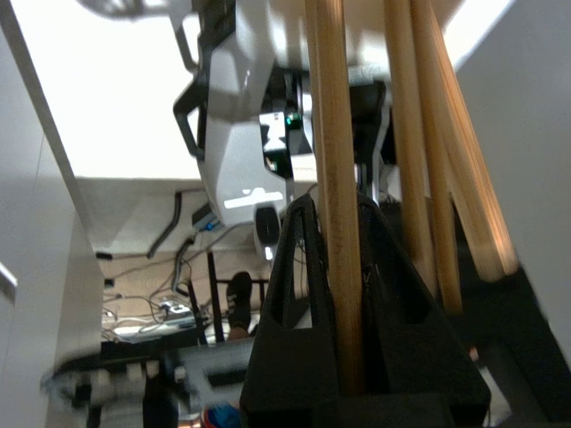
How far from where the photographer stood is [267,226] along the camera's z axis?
428 millimetres

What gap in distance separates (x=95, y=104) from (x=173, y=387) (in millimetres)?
692

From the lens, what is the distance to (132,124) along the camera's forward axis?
928mm

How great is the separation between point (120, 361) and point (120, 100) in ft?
2.160

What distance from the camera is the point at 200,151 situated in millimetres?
718

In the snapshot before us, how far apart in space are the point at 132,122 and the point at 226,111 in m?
0.409

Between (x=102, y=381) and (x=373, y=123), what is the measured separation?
0.585m

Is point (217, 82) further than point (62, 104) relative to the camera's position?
No

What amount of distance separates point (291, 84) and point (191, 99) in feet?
0.537

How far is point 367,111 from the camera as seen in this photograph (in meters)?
0.705

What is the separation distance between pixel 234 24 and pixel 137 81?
1.345 ft

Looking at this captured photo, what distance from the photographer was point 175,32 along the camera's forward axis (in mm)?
748

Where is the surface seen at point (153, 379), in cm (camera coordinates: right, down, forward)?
(-13.1, 16.4, 38.4)

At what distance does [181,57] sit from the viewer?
2.606 feet

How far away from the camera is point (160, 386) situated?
0.390 m

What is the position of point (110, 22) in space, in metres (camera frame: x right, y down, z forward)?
(-0.316, -0.347, 0.714)

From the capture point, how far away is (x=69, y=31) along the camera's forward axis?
0.715 metres

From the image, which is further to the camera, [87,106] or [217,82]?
[87,106]

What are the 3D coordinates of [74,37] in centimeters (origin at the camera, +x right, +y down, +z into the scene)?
(-38.6, -32.4, 72.5)

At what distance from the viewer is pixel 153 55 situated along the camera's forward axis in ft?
2.564
